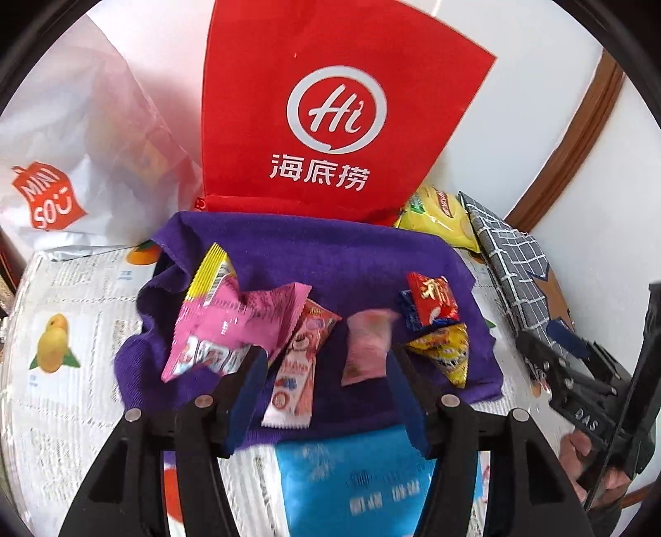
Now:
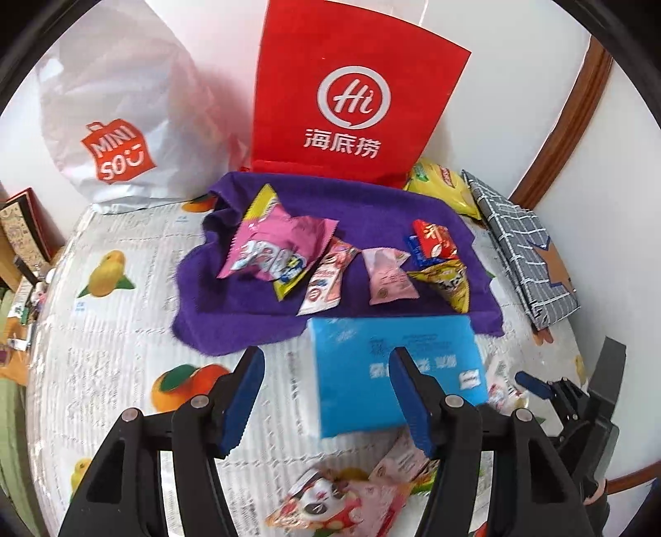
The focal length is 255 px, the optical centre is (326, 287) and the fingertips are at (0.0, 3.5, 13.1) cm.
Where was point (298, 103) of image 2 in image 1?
[261, 119]
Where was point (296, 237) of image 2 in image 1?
[252, 331]
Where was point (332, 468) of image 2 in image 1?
out of view
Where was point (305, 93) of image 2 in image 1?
[270, 106]
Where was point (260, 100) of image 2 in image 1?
[211, 117]
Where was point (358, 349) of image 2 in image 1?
[335, 488]
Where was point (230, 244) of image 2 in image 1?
[172, 332]
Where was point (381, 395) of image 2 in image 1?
[363, 528]
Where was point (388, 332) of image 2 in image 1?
[372, 457]
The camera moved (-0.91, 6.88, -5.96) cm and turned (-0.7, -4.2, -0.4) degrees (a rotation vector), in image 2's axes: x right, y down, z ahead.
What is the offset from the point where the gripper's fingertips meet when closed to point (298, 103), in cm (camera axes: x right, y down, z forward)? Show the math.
In image 1: (261, 119)
Lens distortion: too large to triangulate
Depth by eye ≈ 23.0 cm
Right of the camera ≈ -3.1 cm
Down from the camera ≈ -20.8 cm
Offset = (right, down, depth) − fingertips = (-3.1, -20.8, 23.0) − (0.0, 3.5, 13.1) = (-3.1, -24.3, 9.9) cm
Is that point where the fingertips would close? no
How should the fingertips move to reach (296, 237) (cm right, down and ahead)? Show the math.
In image 1: (252, 331)
Lens distortion: small
Corrected for the turn = (252, 331) rotated by (0.7, 4.2, 0.4) degrees = (272, 327)
Disparity in y = 327 − 237 = 90 px
Pixels from centre = 327 − 287 = 40 px
Depth = (focal length × move down − pixels from centre × move ahead) ÷ disparity = (255 × 6.88 − 40 × (-5.96)) ÷ 90 = (1754.4 − (-238.4)) ÷ 90 = 1992.8 ÷ 90 = 22.1 cm
Right of the camera = (x − centre x) × depth ÷ focal length = (296 − 326) × 22.1 ÷ 255 = -2.6 cm
Down from the camera = (y − centre y) × depth ÷ focal length = (237 − 287) × 22.1 ÷ 255 = -4.3 cm
Offset = (right, down, depth) − fingertips = (-2.6, -4.3, 22.1) − (0.0, 3.5, 13.1) = (-2.6, -7.8, 9.0) cm
Is that point where the fingertips would close? no
